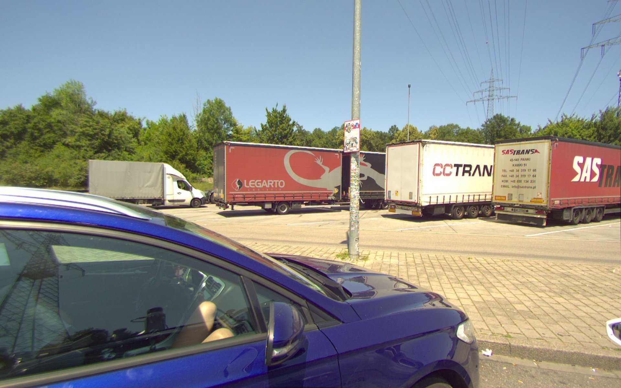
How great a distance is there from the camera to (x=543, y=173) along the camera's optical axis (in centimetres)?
1401

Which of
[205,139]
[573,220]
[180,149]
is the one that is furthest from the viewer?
[205,139]

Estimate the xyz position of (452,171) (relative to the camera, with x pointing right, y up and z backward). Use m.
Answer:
(7.45, 1.27, -17.06)

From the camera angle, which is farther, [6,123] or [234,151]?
[6,123]

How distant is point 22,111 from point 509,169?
52.0 meters

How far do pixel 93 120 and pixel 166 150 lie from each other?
9.20 meters

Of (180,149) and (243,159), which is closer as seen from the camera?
(243,159)

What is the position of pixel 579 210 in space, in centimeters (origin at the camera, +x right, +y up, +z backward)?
(1355, -69, -1617)

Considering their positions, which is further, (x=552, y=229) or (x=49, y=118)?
(x=49, y=118)

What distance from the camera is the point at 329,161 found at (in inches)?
817

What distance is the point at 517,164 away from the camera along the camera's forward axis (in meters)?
15.2

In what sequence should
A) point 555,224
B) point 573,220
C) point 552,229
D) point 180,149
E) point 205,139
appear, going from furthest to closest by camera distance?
point 205,139, point 180,149, point 573,220, point 555,224, point 552,229

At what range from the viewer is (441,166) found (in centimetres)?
1664

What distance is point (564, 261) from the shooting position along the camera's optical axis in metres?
6.41

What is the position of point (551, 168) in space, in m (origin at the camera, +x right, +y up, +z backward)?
(10.82, 1.21, -14.42)

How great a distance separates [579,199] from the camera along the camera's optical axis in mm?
16067

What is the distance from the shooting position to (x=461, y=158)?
17.4m

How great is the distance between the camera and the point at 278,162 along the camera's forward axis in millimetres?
18842

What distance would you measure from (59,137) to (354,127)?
50.5 metres

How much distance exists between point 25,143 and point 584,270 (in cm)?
4886

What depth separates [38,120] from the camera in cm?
4037

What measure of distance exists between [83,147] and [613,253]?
44904 mm

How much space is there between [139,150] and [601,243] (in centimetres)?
4317
